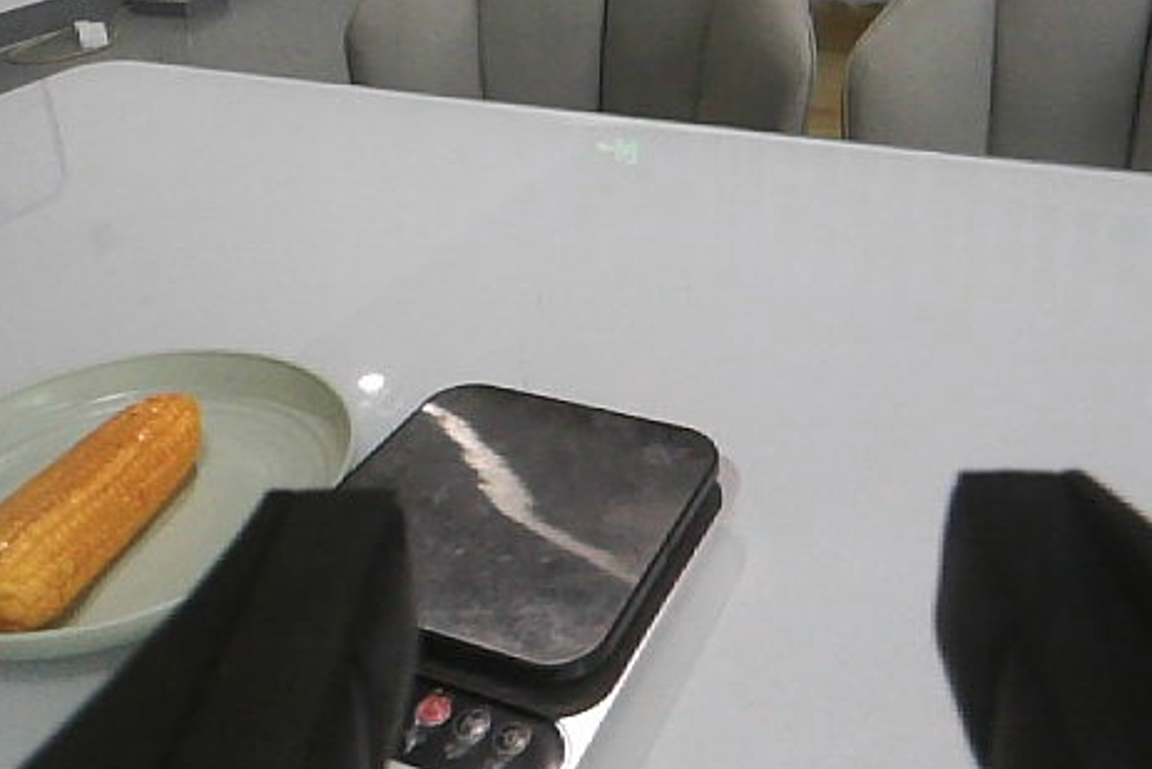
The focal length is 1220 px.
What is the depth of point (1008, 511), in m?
0.105
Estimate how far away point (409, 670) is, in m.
0.110
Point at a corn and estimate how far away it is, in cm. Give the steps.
Location: (38, 551)
Endpoints: (38, 474), (118, 553)
Size in the image = √((118 - 38)² + (553 - 474)²) = 112 px
True size ≈ 4.3 cm
Distance = focal length × true size / size in the image = 1220 × 4.3 / 112 = 46.8 cm
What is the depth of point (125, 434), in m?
0.512
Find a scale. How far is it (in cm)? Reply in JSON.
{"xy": [558, 513], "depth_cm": 46.2}
